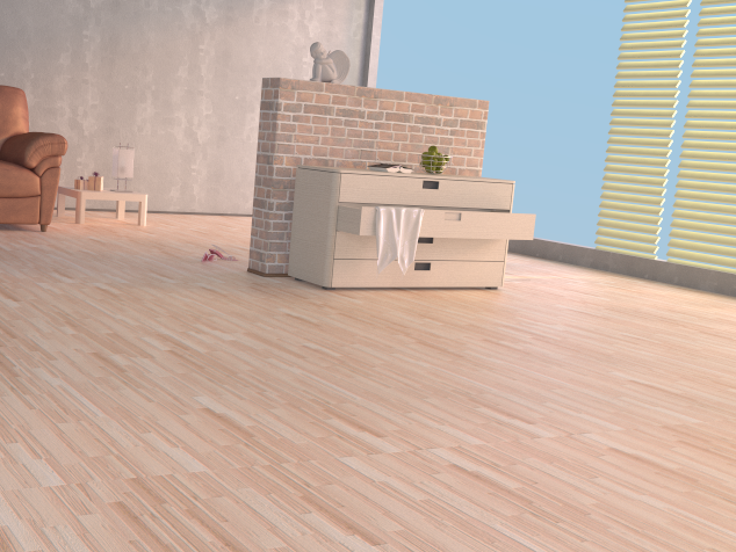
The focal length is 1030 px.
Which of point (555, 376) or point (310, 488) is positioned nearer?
point (310, 488)

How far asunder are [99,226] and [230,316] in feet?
11.4

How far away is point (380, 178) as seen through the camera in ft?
17.3

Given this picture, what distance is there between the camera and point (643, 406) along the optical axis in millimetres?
3323

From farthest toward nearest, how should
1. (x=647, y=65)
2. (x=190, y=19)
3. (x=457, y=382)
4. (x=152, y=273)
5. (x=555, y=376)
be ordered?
(x=190, y=19)
(x=647, y=65)
(x=152, y=273)
(x=555, y=376)
(x=457, y=382)

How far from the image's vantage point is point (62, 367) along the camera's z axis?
3.09 meters

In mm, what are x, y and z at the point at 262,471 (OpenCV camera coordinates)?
(-237, 442, 2307)

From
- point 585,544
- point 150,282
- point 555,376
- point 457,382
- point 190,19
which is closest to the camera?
point 585,544

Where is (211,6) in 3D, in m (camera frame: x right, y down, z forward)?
(-1.37, -2.36, 8.98)

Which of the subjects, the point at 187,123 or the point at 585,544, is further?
the point at 187,123

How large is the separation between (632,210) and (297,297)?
320 cm

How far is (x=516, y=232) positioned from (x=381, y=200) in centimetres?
78

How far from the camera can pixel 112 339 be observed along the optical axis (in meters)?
3.56

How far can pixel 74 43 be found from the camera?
835 centimetres

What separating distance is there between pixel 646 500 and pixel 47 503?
133cm

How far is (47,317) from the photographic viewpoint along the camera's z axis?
385cm

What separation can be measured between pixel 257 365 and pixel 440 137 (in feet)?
9.74

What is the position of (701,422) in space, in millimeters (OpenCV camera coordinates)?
(1000, 443, 3182)

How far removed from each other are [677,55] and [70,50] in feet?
15.4

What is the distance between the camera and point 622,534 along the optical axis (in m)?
2.15

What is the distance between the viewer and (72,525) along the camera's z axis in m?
1.88

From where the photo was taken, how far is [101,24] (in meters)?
8.46

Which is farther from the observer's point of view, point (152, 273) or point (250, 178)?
point (250, 178)
